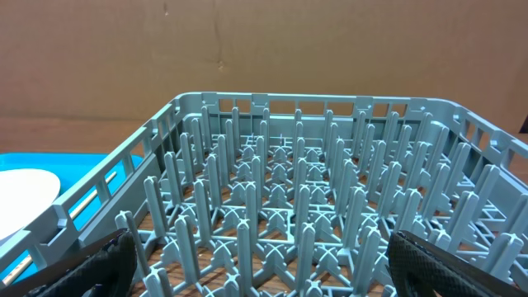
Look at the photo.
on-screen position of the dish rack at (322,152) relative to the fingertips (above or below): above
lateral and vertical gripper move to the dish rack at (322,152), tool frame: right by 10.3 centimetres / down by 13.0 centimetres
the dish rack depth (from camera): 46.6 centimetres
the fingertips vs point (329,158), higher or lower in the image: lower
